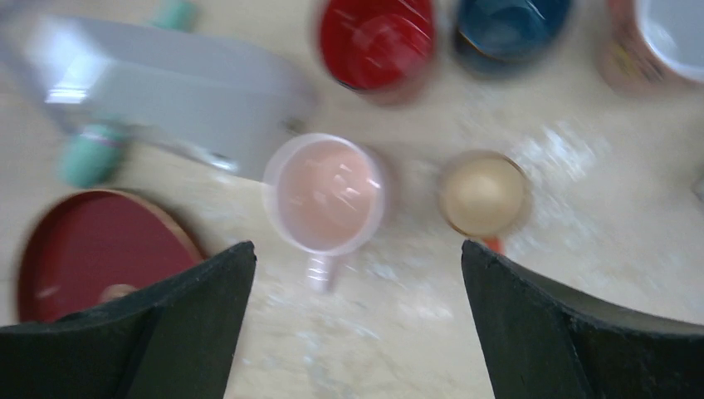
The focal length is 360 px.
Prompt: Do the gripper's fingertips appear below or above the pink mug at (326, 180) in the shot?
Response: The gripper's fingertips appear below the pink mug at (326, 180) in the shot.

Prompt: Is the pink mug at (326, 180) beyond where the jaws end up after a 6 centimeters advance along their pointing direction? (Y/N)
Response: Y

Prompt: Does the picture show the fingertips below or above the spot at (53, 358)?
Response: In the picture, the fingertips are above the spot at (53, 358).

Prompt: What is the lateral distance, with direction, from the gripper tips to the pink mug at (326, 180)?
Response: Looks like 0.9 inches to the left.

